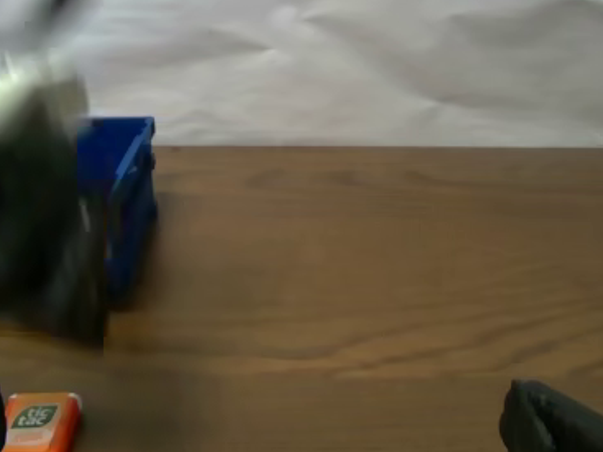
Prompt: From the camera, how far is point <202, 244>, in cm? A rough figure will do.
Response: 46 cm

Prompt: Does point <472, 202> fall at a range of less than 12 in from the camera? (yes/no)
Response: no

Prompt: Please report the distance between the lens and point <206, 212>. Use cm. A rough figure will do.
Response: 51 cm

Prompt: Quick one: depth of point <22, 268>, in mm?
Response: 160 mm

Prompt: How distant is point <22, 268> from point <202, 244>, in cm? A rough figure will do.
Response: 31 cm

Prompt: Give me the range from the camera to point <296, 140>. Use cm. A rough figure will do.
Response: 69 cm

